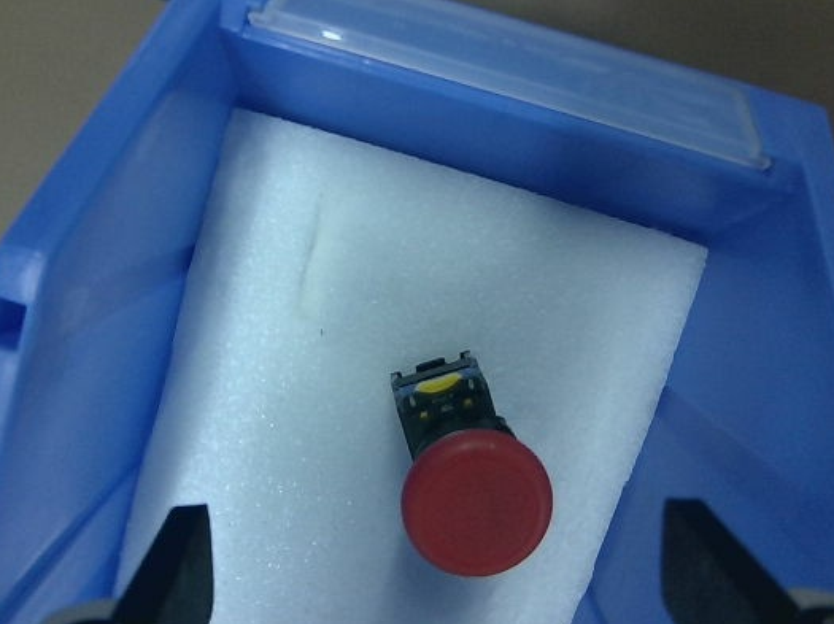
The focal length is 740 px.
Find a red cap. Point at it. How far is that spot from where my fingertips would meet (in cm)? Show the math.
Where the fingertips would meet: pixel (430, 519), depth ≈ 16.0 cm
Red cap: pixel (475, 502), depth ≈ 18.3 cm
Forward = object depth − fingertip depth = 18.3 − 16.0 = 2.3 cm
Right of the fingertips ≈ 1.3 cm
Down from the fingertips ≈ 0.4 cm
Distance = √(forward² + right² + down²) = √(2.3² + 1.3² + 0.4²) = 2.7 cm
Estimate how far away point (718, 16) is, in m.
0.273
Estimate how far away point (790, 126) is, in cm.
22.2
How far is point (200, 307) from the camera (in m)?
0.258
